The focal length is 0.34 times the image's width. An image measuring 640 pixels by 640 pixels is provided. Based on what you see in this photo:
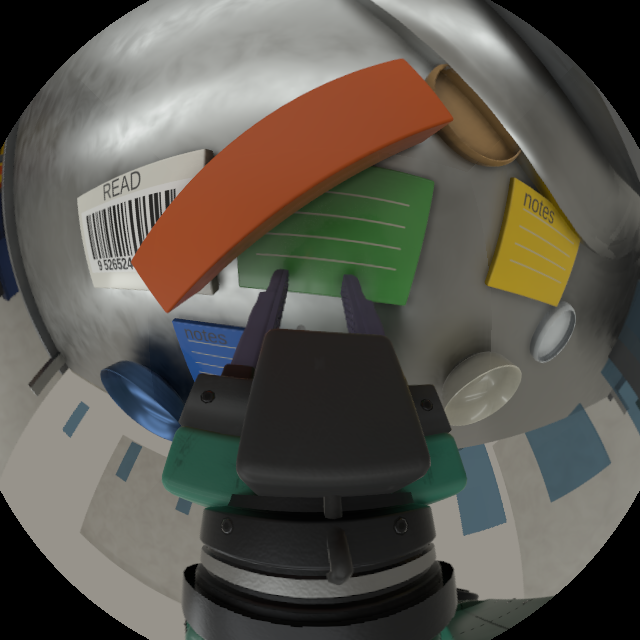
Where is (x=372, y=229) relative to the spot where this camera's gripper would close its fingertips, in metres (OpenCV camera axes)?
(0.043, -0.038, -0.015)

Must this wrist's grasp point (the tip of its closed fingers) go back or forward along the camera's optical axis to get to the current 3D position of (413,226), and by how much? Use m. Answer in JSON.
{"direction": "back", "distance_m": 0.020}

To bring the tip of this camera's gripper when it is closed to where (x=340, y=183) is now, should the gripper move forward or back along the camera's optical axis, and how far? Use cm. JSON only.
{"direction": "back", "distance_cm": 3.2}

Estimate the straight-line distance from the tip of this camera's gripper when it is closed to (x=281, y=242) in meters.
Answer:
0.041

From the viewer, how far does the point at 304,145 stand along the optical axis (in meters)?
0.083

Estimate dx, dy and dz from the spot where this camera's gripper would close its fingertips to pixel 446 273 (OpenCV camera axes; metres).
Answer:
(0.117, -0.012, 0.005)

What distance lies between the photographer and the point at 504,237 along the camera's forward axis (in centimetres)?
13.7

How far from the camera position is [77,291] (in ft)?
0.680

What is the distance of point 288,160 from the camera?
0.086m

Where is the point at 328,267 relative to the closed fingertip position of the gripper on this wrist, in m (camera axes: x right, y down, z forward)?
(0.010, -0.012, 0.004)

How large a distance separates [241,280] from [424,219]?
0.521 feet

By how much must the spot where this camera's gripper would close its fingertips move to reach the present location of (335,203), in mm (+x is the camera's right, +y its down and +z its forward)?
(15, -54, -24)

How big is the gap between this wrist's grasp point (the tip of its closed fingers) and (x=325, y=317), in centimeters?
4.8

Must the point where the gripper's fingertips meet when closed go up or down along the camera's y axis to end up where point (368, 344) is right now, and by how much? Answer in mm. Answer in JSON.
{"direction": "down", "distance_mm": 35}

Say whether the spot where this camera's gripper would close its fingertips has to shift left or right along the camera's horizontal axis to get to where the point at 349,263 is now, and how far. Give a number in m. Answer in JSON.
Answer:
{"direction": "right", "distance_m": 0.027}

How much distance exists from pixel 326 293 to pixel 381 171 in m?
0.107

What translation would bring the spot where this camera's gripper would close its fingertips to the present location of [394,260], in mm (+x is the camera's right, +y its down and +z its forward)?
(63, -18, -4)

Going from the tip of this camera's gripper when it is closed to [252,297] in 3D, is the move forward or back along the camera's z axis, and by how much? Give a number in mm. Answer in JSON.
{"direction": "forward", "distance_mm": 32}

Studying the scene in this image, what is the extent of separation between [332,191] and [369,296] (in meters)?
0.090

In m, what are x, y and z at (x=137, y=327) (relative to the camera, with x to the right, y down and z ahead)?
(-0.258, 0.011, 0.233)
